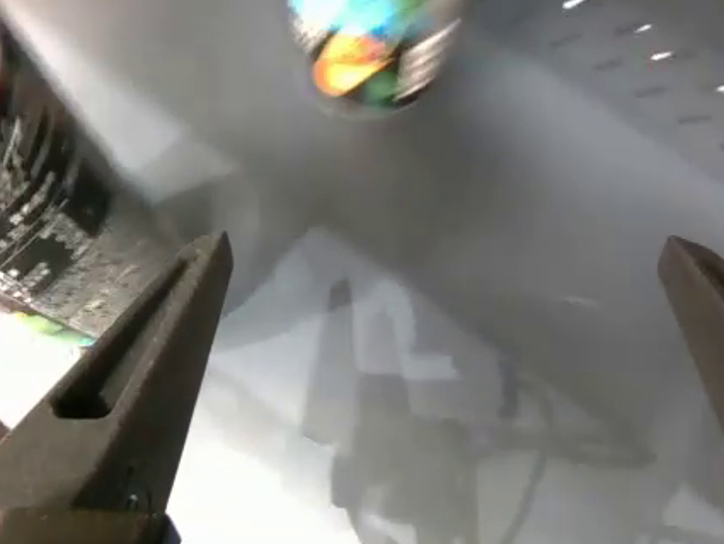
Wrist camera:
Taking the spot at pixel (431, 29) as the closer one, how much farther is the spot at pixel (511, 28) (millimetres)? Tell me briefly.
About 75mm further away.
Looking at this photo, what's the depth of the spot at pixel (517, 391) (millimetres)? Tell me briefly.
Maybe 249mm.
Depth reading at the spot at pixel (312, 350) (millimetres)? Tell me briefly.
Somewhere near 252mm.
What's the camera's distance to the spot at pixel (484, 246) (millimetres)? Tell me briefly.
Looks like 279mm.
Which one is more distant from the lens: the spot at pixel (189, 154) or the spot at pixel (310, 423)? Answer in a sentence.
The spot at pixel (189, 154) sits farther back.
